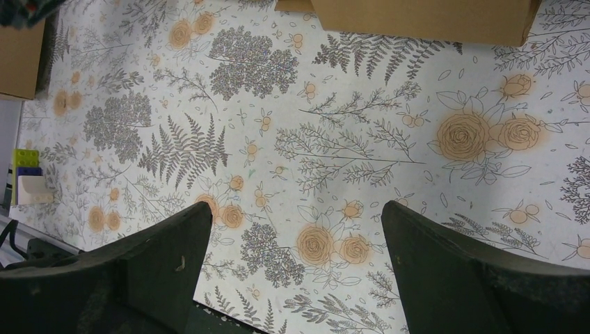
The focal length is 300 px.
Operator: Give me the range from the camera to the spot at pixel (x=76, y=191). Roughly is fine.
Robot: 48 cm
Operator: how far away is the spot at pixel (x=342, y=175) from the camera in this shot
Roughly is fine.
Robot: 30 cm
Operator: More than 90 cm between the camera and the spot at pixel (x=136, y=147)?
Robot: No
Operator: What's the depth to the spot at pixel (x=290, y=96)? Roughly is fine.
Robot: 33 cm
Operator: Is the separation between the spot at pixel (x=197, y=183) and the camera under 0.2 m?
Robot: No
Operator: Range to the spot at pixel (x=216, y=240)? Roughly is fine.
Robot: 36 cm
